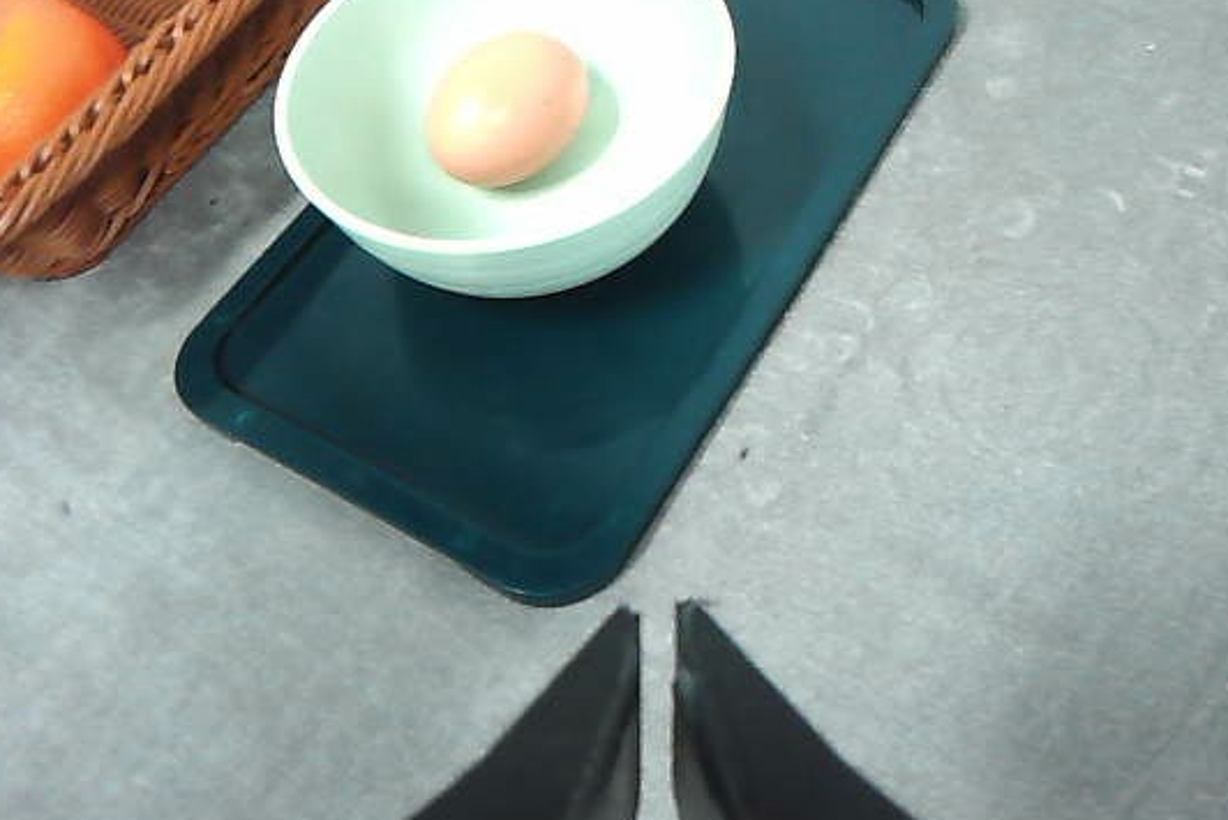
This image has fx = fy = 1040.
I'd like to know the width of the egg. 0.053 m
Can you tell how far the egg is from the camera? 0.316 m
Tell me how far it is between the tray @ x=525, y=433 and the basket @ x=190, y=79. 0.173 m
